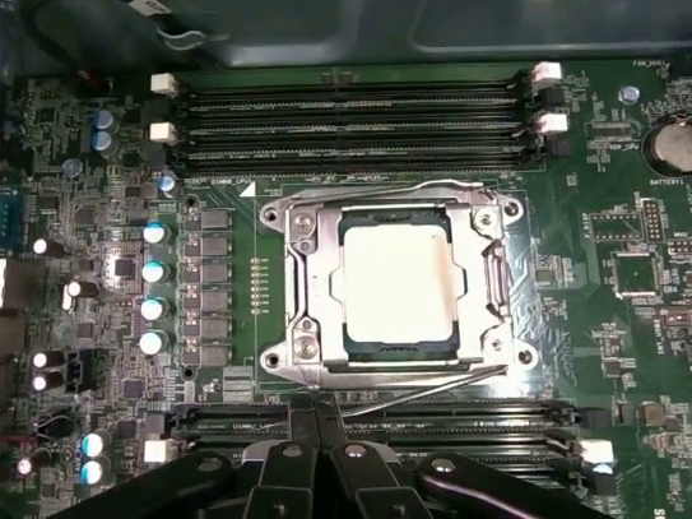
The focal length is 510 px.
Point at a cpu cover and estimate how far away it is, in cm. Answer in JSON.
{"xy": [316, 277], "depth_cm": 18.9}
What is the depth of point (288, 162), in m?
0.200
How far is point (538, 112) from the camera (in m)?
0.190
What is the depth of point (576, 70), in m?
0.207
